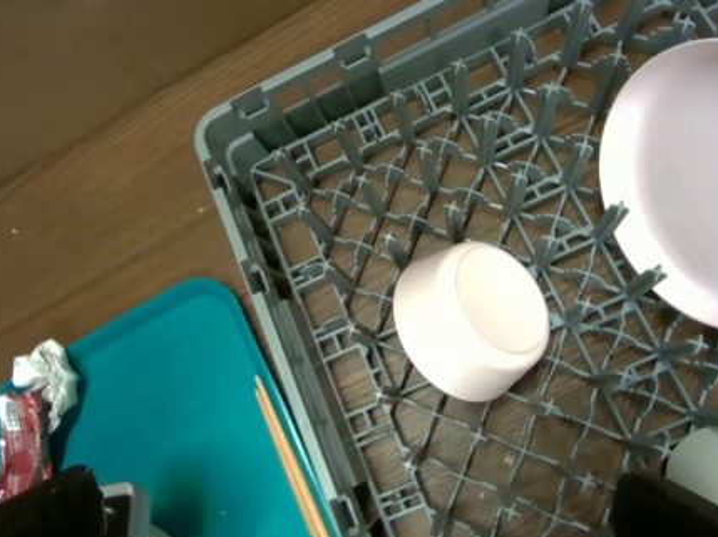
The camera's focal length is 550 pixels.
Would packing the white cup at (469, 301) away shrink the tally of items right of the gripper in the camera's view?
Yes.

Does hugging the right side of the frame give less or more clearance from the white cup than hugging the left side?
Less.

